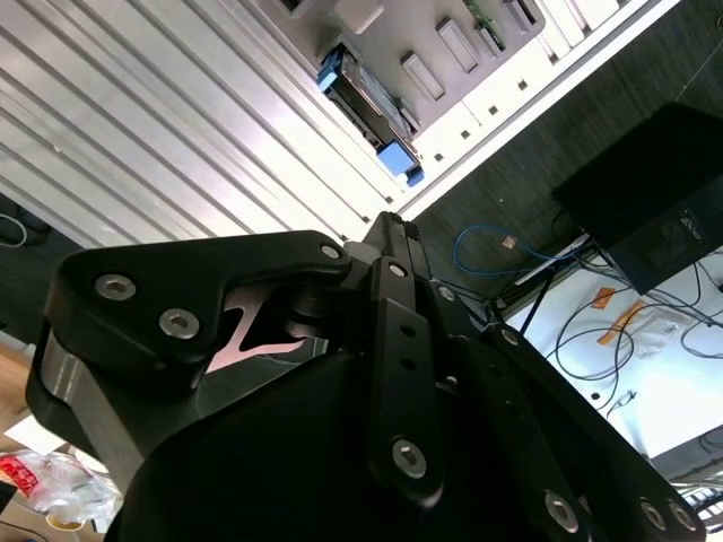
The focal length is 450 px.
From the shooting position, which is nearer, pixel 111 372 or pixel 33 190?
pixel 111 372

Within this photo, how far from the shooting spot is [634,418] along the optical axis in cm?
187.6

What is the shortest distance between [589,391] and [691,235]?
0.881m

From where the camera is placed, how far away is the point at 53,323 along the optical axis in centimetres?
7.6

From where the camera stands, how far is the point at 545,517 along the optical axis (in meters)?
0.064

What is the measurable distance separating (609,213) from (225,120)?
1110mm

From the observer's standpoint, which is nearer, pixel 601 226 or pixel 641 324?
pixel 601 226

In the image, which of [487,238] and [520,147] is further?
[487,238]

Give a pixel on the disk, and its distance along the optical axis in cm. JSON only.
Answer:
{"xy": [367, 107], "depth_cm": 35.2}

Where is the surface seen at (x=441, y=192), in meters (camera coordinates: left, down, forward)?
(-0.101, -0.095, 0.559)

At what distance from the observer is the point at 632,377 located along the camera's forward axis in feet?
5.738

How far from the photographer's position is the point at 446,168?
544 mm

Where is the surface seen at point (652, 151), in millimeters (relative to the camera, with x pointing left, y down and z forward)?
(-823, -329, 1247)

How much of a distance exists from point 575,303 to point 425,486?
1682 millimetres

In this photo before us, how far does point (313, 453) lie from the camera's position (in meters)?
0.067

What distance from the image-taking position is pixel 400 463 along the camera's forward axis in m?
0.065

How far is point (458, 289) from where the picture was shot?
1.688 metres

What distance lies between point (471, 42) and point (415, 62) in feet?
0.201
